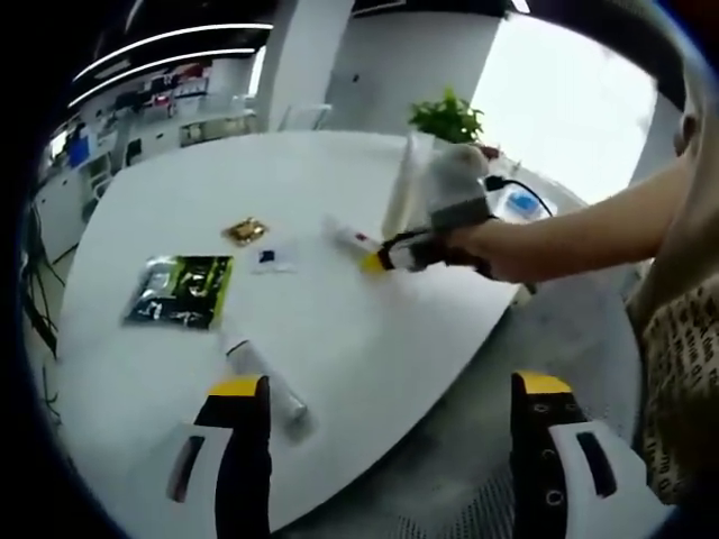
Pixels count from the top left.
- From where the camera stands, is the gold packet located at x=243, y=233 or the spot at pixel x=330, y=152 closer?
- the gold packet located at x=243, y=233
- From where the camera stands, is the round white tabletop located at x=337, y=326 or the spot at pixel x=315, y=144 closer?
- the round white tabletop located at x=337, y=326
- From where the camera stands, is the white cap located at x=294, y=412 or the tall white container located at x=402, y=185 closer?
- the white cap
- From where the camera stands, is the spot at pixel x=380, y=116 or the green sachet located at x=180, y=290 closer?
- the green sachet located at x=180, y=290
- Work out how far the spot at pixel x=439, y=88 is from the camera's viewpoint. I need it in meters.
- about 2.004 m
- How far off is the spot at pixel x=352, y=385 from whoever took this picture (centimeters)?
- about 20.8 cm
